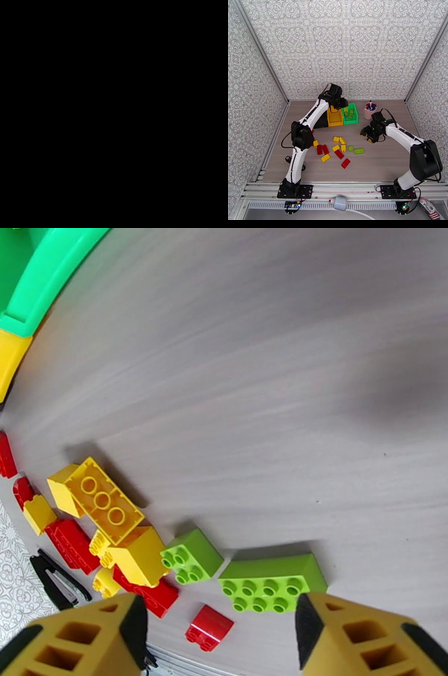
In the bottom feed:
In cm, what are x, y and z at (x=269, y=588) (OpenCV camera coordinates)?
(2.6, 7.8, 16.4)

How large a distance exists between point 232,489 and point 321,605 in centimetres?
10.6

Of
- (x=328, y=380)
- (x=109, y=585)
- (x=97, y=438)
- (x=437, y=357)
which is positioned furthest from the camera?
(x=109, y=585)

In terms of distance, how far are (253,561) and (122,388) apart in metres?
0.14

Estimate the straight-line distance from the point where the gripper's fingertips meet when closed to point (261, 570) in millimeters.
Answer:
94

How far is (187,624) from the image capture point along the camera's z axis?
291mm

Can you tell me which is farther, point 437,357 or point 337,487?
point 337,487

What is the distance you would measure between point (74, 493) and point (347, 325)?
8.31 inches

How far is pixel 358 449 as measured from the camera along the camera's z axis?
0.427ft

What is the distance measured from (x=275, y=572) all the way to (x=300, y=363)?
0.377 ft

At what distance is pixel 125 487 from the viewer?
23.3 cm

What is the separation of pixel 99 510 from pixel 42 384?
13.0 cm

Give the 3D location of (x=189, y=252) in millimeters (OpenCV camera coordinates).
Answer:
(-17, -98, 128)

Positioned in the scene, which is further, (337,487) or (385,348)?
(337,487)

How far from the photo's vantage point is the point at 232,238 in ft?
0.38

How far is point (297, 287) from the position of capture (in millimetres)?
113

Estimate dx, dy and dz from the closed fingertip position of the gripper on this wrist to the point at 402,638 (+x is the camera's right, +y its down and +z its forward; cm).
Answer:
(4.0, -0.5, -3.6)

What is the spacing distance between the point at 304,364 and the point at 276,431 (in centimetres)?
3.6

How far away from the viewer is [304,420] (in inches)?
5.46

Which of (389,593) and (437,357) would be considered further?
(389,593)

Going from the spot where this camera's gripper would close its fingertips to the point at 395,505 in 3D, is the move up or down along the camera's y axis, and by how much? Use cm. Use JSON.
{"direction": "up", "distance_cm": 2.5}

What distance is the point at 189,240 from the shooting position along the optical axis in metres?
0.12

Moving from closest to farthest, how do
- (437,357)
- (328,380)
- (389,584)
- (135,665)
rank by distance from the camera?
(135,665)
(437,357)
(328,380)
(389,584)

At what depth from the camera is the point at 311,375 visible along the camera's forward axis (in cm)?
12.8

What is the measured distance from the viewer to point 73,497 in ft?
0.70

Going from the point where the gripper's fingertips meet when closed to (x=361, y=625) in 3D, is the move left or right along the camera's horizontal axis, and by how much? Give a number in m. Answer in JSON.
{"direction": "right", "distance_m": 0.035}

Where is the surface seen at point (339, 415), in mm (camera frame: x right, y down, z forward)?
(51, -16, 128)
